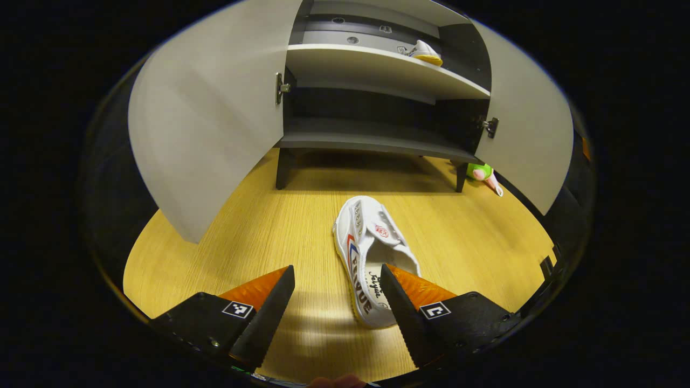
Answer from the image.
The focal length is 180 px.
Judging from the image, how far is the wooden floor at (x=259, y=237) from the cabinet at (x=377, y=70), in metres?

0.470

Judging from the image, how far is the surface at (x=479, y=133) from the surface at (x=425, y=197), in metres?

0.273

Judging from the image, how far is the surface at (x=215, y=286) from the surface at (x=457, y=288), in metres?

0.376

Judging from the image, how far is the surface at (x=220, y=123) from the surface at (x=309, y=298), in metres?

0.244

